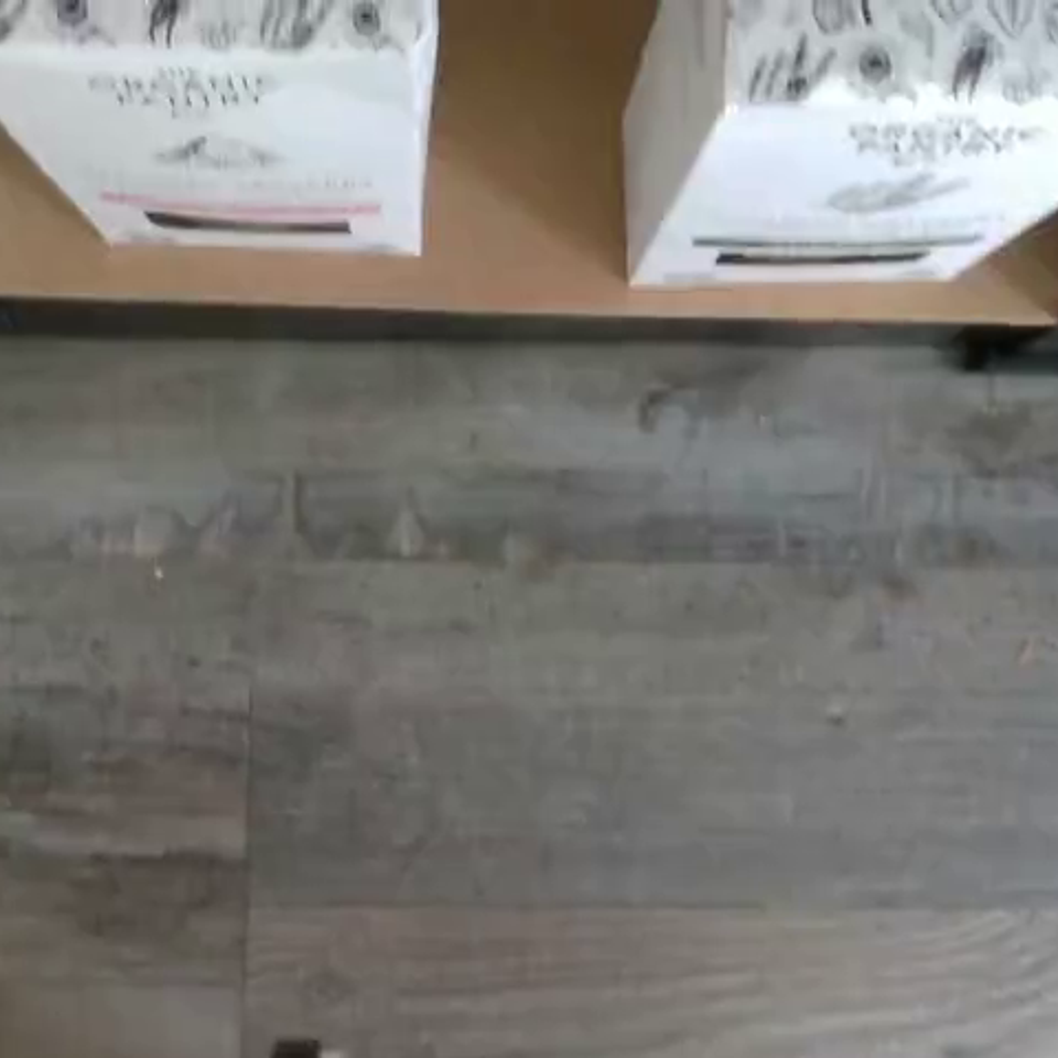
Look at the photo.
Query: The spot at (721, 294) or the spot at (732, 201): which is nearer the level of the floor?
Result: The spot at (721, 294).
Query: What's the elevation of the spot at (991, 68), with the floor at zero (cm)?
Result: 25.7cm.
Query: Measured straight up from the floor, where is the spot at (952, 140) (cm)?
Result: 23.1cm.
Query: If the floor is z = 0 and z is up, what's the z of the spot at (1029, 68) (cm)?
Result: 25.7cm.
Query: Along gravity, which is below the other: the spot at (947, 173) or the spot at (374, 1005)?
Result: The spot at (374, 1005).
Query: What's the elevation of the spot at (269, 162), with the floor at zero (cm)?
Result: 17.6cm.
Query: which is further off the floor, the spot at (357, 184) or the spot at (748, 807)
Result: The spot at (357, 184).
